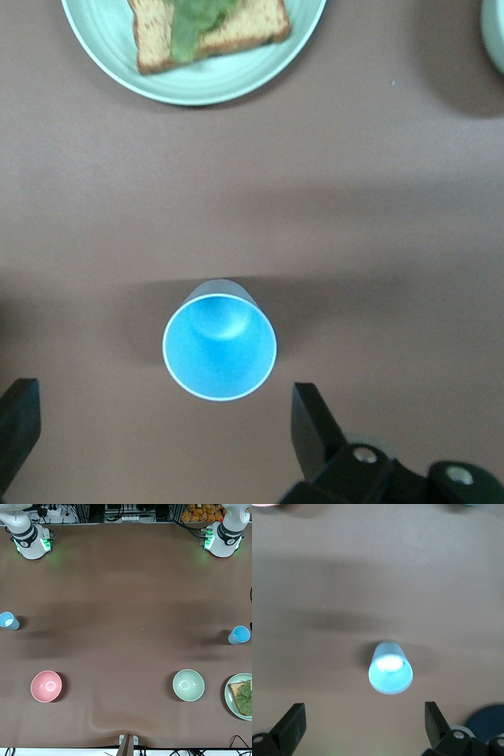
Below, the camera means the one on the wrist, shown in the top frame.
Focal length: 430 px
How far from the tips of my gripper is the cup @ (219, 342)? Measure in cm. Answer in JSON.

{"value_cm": 21.2}

